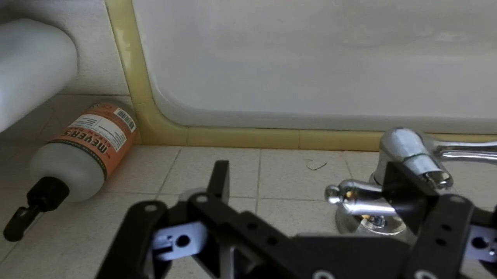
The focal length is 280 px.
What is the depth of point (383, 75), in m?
0.351
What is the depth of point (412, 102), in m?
0.367
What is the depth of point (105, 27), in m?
0.310
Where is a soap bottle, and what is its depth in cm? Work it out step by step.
Pixel: (75, 162)
Edge pixels: (43, 146), (86, 199)
Size in the image = √((86 - 43)² + (199 - 146)²) = 68 px
Physical size ≈ 6.4 cm
Depth = focal length × physical size / size in the image = 280 × 6.4 / 68 = 26.4 cm
